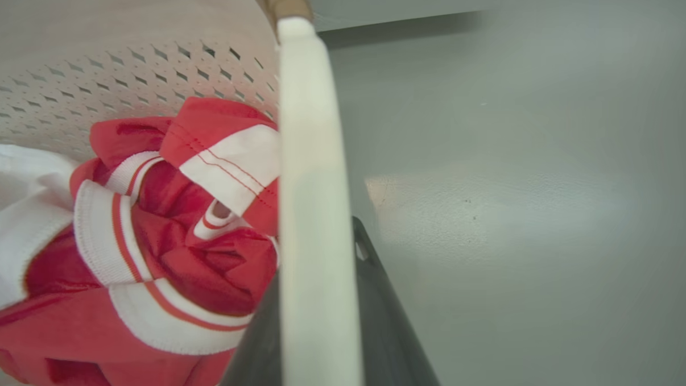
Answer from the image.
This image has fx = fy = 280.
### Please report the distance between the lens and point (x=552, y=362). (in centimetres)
about 19.9 cm

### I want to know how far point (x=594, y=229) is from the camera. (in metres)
about 0.215 m

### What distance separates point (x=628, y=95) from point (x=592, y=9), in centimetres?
about 8.0 cm

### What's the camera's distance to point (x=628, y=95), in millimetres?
about 226 mm

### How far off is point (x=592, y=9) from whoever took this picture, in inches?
about 9.5 in

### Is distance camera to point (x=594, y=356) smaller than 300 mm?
yes

